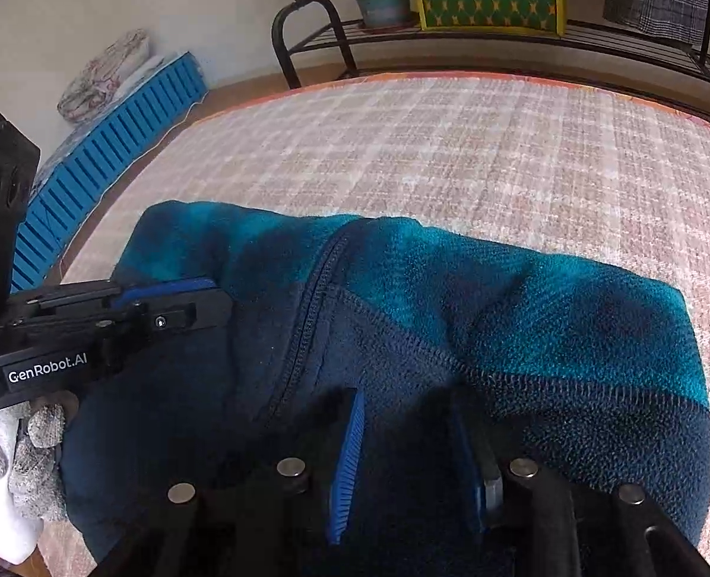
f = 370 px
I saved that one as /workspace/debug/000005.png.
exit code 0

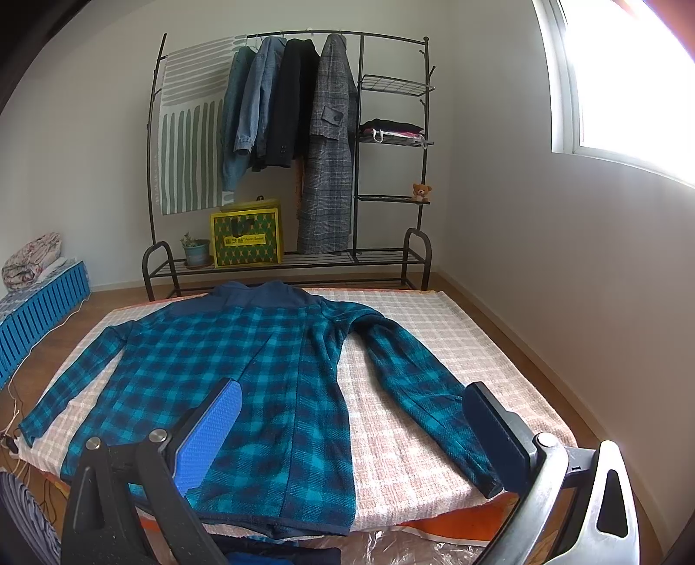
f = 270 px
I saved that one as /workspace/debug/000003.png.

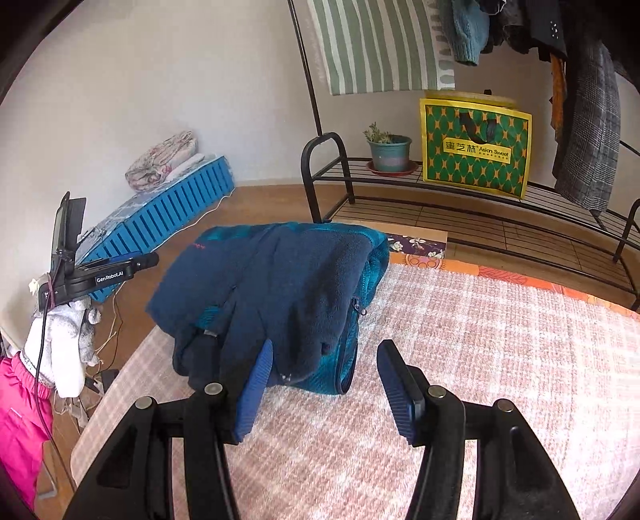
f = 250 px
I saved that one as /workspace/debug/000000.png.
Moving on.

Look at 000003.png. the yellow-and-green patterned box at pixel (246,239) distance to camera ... 113.0cm
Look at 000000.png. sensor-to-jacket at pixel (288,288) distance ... 24.2cm
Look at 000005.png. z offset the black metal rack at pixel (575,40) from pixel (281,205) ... 28.3cm
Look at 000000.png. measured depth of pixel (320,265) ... 24.9cm
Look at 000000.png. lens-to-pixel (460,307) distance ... 24.7cm
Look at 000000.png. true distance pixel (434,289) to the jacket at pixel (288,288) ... 17.2cm
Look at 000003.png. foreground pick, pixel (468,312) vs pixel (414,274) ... pixel (468,312)
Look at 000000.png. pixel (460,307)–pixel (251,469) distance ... 27.5cm
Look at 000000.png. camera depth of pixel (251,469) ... 17.0cm
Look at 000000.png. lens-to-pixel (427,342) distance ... 22.8cm
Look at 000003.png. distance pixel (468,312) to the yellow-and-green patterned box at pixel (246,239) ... 119.6cm
